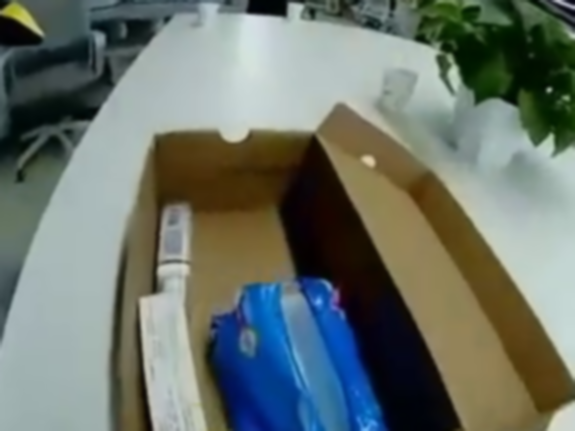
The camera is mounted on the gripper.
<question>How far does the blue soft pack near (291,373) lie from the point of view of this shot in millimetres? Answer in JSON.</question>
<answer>{"result_mm": 182}</answer>
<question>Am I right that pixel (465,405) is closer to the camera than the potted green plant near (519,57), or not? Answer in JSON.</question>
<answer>{"result": true}</answer>
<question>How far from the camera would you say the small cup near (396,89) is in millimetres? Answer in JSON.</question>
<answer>{"result_mm": 679}</answer>
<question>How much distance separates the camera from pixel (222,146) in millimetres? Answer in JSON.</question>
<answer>{"result_mm": 342}</answer>
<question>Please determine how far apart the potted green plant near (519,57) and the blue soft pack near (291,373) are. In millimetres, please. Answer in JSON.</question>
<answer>{"result_mm": 537}</answer>
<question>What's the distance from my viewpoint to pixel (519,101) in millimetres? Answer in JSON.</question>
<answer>{"result_mm": 444}</answer>
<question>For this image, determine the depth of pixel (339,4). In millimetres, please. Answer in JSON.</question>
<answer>{"result_mm": 5299}</answer>
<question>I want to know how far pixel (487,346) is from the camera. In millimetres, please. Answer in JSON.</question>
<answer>{"result_mm": 249}</answer>
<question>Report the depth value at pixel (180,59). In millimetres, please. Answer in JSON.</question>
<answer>{"result_mm": 798}</answer>
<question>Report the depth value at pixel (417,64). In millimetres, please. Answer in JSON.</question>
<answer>{"result_mm": 1158}</answer>
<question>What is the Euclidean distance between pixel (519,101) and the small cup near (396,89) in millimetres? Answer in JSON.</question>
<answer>{"result_mm": 273}</answer>
